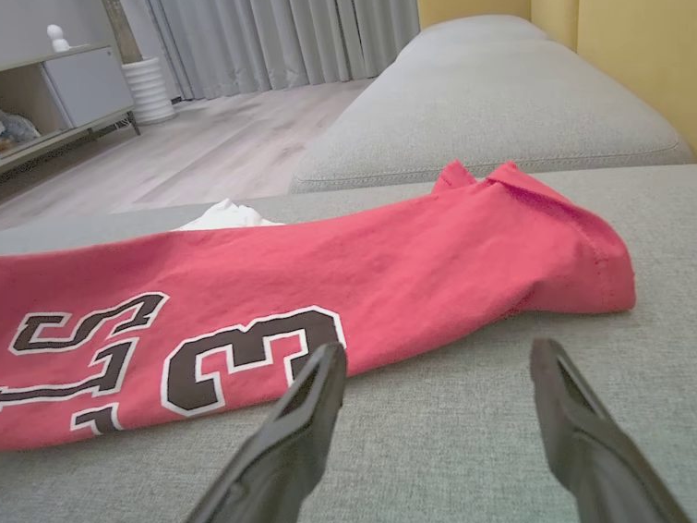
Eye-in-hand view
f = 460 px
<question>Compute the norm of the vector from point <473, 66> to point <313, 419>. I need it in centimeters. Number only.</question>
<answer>108.1</answer>
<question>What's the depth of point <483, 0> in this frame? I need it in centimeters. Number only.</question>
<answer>248.6</answer>
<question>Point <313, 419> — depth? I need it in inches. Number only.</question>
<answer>3.4</answer>
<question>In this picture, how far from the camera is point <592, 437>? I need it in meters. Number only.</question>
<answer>0.070</answer>
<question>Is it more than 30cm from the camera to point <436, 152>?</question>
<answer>yes</answer>
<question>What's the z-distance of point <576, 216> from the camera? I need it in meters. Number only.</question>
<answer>0.210</answer>
